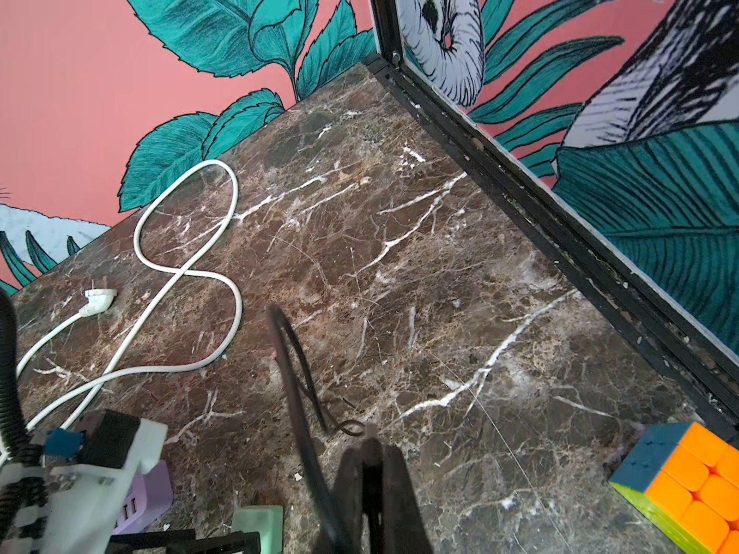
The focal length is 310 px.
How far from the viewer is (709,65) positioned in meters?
0.20

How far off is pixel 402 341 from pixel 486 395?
0.300 feet

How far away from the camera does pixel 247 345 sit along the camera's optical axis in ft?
1.22

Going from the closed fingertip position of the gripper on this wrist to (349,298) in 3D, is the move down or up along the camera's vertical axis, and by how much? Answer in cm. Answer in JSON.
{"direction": "up", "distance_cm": 2.9}

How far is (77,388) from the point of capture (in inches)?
16.16

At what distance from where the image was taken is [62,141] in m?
0.46

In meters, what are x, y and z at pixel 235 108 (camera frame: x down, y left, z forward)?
(-0.267, 0.228, 0.534)

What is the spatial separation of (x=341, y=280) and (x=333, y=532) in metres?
0.32

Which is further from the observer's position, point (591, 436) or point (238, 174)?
point (238, 174)

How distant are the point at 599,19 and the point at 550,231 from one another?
6.90 inches

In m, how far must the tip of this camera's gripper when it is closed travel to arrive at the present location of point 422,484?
0.22

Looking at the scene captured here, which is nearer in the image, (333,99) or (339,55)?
(333,99)

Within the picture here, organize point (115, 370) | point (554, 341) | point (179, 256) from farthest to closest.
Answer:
point (179, 256) > point (115, 370) > point (554, 341)

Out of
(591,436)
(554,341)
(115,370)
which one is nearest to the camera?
(591,436)

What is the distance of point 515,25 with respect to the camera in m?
0.32

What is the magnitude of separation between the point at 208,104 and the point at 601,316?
1.981 ft

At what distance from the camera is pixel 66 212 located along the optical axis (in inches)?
20.38

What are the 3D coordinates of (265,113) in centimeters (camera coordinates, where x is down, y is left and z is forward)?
(-27.2, 18.6, 56.1)

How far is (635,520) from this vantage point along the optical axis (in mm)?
226

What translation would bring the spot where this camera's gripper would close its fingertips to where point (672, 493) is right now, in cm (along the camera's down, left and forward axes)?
(7.0, -18.5, 9.3)

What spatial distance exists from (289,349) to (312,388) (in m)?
0.06

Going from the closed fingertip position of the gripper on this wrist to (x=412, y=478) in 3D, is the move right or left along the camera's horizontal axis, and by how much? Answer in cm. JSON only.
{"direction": "right", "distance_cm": 3.8}

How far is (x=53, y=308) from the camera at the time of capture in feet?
1.59

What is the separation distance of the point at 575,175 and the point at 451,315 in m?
0.20

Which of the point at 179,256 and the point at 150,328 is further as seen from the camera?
the point at 179,256

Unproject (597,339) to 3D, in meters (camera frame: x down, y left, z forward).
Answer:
(0.053, -0.205, 0.279)

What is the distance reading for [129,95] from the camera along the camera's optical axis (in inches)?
17.95
